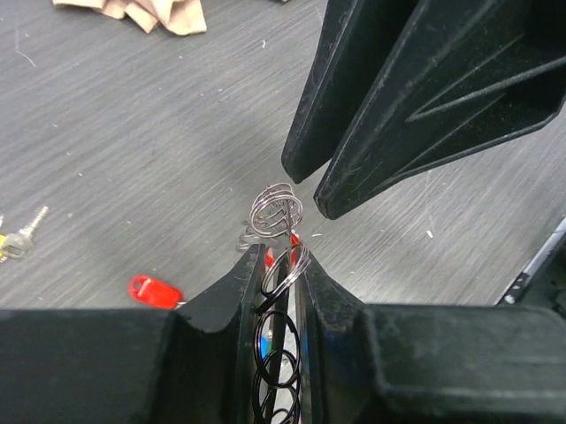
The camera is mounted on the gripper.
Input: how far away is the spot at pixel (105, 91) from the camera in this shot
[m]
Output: Roughly 0.373 m.
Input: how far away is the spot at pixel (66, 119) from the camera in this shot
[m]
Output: Roughly 0.356 m.
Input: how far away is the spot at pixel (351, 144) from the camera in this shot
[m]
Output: Roughly 0.098 m.
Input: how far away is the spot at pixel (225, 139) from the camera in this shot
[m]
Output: Roughly 0.374 m.
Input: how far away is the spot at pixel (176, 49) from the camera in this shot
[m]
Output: Roughly 0.404 m.
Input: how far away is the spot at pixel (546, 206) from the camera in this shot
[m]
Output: Roughly 0.404 m.
